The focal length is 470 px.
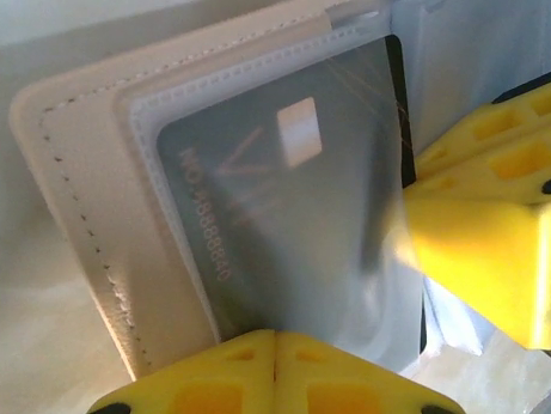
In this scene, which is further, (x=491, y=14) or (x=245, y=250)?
(x=491, y=14)

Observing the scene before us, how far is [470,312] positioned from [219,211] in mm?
75

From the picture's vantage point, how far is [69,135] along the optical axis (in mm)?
68

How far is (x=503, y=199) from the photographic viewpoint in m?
0.081

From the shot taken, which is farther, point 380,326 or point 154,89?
point 380,326

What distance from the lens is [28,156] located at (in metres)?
0.068

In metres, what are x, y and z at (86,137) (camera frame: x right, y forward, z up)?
(-0.028, 0.069, 0.010)

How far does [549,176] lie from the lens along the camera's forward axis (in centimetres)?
8.0

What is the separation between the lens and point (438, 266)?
102 millimetres

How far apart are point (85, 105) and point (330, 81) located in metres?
0.046

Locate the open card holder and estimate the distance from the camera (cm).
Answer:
[77, 168], 7.0 cm

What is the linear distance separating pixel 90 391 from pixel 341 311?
0.053 meters

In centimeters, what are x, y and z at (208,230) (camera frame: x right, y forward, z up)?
(-1.2, 8.3, -0.4)

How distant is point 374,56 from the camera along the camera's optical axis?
9.6cm

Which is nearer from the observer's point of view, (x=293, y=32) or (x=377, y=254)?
(x=293, y=32)

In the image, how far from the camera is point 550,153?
0.281 feet

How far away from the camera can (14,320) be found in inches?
2.82

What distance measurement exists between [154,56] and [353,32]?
0.041m
